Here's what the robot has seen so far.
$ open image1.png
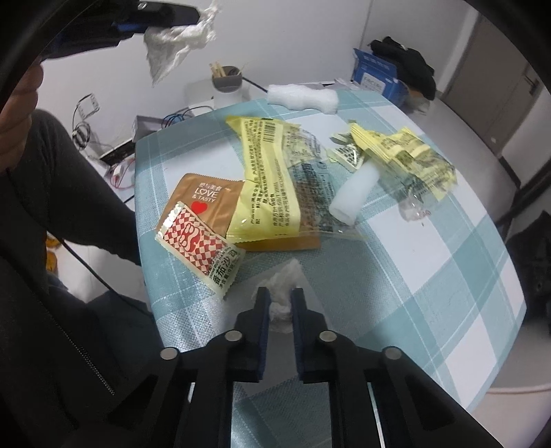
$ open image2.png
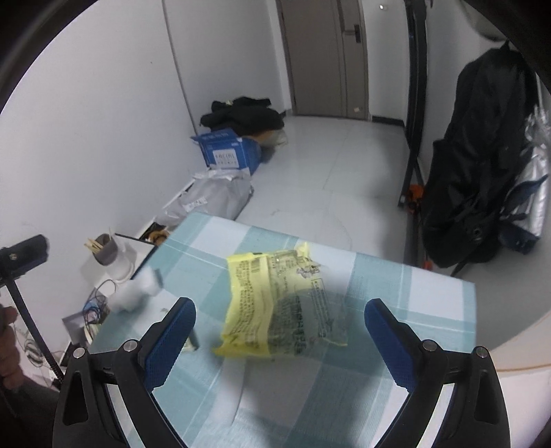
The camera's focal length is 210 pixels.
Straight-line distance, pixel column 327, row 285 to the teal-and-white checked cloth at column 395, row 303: 7.6 cm.
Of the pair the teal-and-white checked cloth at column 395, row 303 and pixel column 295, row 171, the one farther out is pixel column 295, row 171.
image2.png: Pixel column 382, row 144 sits 136.9 cm from the camera.
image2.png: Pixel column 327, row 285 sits 21.6 cm from the camera.
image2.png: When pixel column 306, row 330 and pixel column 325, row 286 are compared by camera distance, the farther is pixel column 325, row 286.
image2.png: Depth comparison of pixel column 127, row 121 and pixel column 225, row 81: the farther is pixel column 225, row 81.
